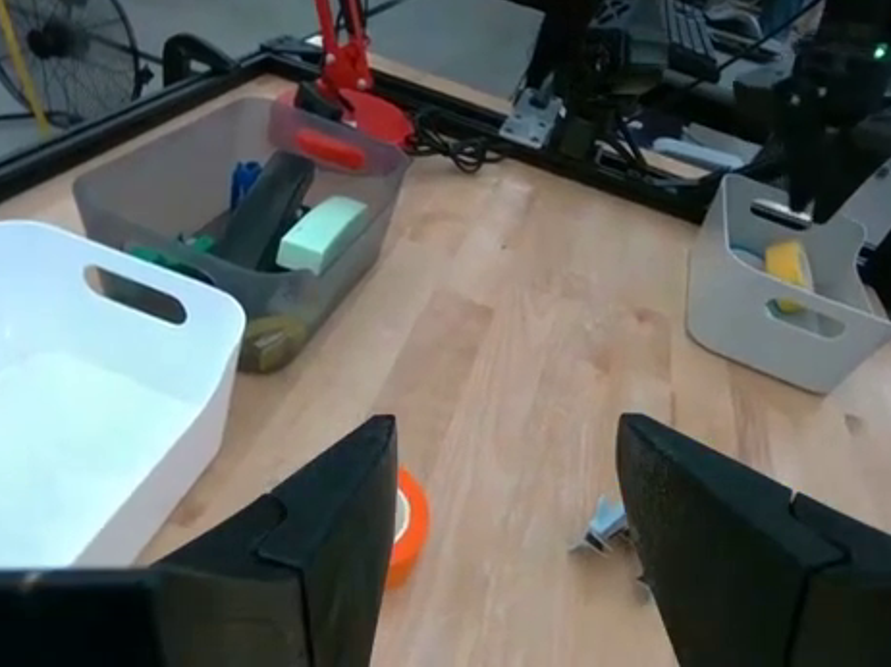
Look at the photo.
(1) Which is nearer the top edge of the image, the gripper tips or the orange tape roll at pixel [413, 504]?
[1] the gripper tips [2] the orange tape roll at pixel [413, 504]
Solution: 1
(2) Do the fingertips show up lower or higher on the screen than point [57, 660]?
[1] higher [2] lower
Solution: 1
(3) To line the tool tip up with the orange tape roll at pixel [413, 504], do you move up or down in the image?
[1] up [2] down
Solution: 2
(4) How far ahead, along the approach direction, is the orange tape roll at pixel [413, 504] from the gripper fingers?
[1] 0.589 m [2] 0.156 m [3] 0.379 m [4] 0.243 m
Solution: 2
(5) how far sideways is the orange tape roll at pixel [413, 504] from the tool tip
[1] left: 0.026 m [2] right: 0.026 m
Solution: 1
